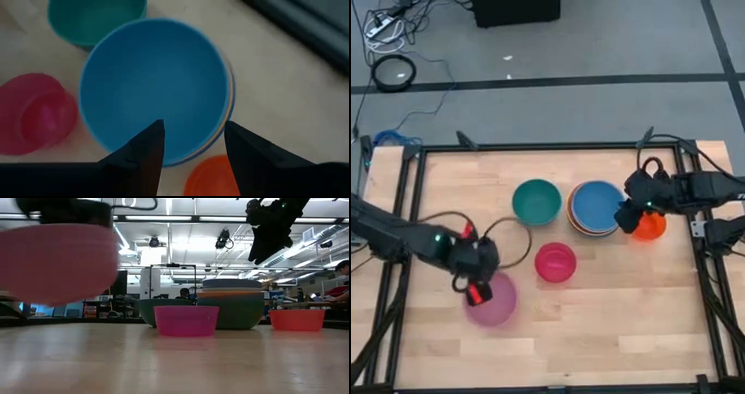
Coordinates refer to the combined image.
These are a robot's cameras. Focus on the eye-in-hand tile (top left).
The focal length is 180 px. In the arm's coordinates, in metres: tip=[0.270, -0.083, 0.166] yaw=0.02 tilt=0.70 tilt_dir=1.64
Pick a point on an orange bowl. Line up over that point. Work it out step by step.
Orange bowl: pixel (212, 174)
Where the gripper would land: (188, 147)
Error right in the picture ≈ 0.034 m
Error up in the picture ≈ -0.038 m
Picture right, in the arm's axes = (cos(yaw), sin(yaw)) = (cos(0.02), sin(0.02)) = (1.000, 0.020)
Picture up, in the arm's axes = (-sin(yaw), cos(yaw)) = (-0.020, 1.000)
Move = error right × picture right + error up × picture up = 0.034 × (1.000, 0.020) + (-0.038) × (-0.020, 1.000) = (0.035, -0.037) m
Goal = tip + move = (0.270, -0.083) + (0.035, -0.037) = (0.305, -0.120) m
Length of the move = √(0.035² + (-0.037)²) = 0.051 m
Lined up already (within 0.02 m)? 0.051 ≥ 0.02, so no
